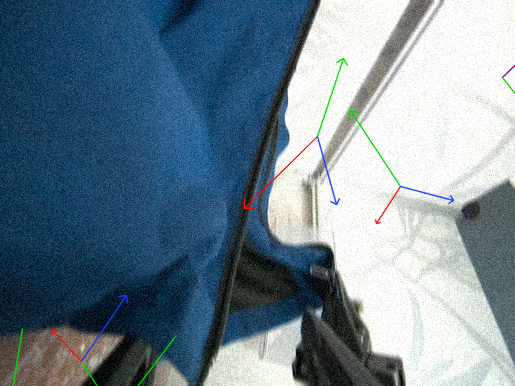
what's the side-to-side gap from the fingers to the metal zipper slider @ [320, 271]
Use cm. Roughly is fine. 10 cm right.
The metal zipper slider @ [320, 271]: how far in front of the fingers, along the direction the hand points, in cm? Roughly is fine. Approx. 12 cm.
